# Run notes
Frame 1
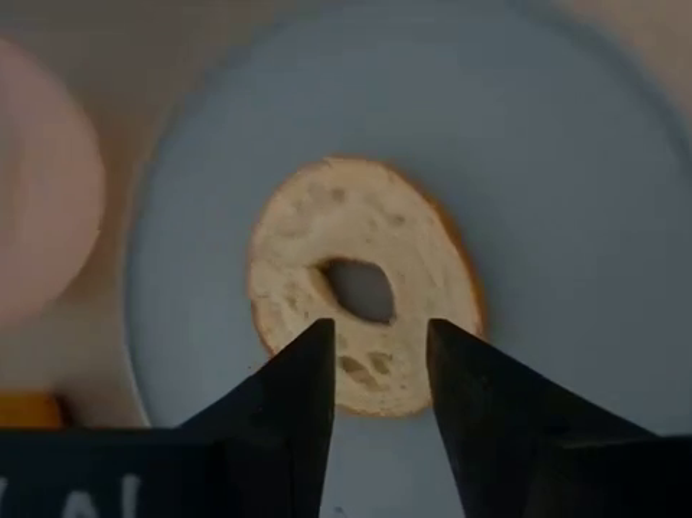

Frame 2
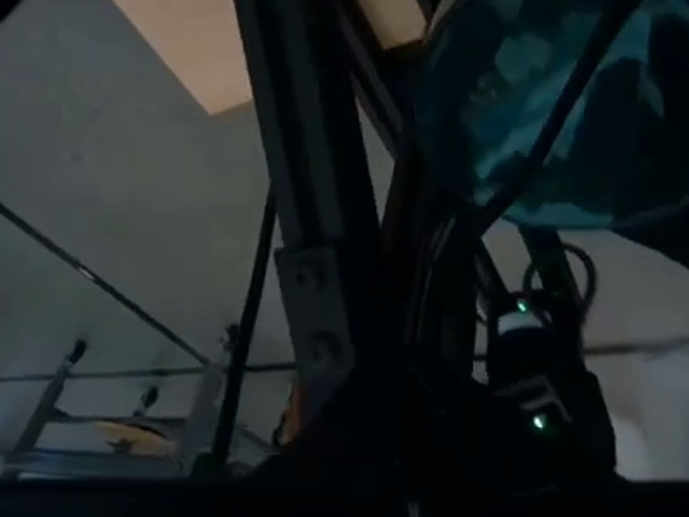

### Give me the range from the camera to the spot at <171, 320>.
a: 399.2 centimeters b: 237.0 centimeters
b

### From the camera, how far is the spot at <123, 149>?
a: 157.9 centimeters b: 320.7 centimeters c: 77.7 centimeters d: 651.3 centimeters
a

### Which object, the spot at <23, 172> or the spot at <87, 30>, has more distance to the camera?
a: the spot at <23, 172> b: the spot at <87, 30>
a

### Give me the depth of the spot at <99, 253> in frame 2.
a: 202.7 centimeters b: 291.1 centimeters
a

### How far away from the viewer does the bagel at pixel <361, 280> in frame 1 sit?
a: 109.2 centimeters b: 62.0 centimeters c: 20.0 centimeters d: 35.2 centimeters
c

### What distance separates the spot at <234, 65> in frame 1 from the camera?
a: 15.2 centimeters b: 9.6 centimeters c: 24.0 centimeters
c

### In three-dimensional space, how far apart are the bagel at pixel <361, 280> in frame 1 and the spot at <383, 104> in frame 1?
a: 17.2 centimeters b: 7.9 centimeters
b

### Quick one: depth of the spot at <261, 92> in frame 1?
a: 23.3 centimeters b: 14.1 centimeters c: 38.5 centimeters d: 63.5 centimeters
a

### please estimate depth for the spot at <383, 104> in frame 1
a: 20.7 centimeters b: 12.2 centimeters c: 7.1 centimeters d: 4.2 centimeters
a

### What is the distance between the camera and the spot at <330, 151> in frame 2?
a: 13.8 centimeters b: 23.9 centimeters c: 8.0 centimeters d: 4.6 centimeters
a

